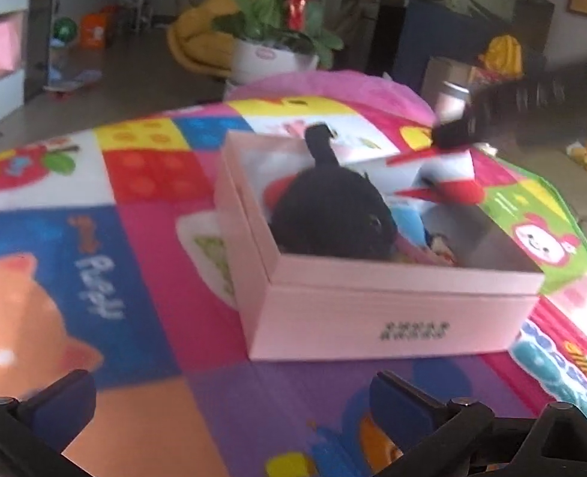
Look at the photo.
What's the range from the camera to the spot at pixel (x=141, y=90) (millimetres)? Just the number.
2565

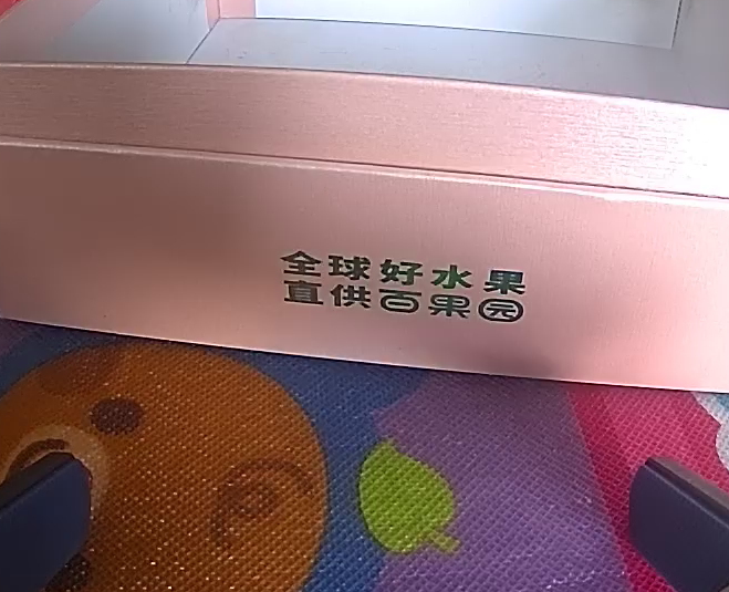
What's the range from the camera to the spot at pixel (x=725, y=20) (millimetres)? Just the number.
248

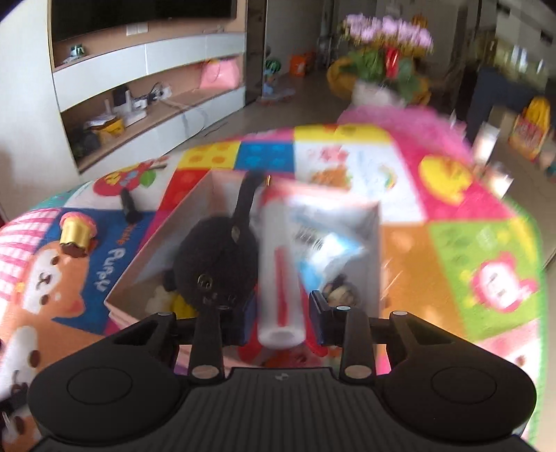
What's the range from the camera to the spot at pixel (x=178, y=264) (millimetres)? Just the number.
189

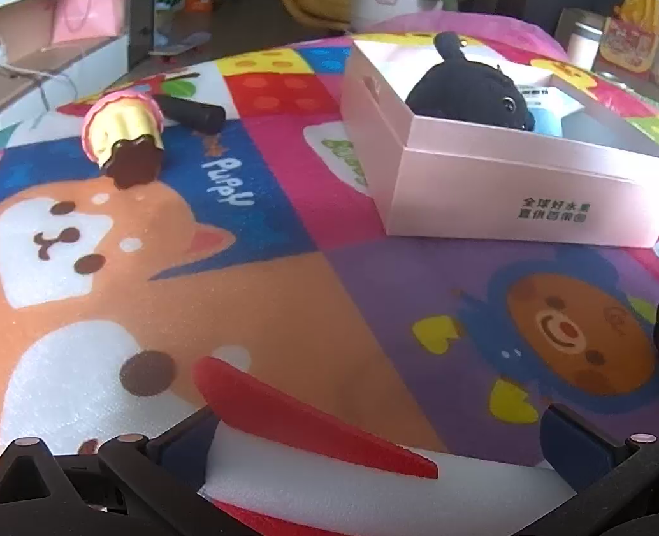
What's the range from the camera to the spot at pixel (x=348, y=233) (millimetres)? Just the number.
254

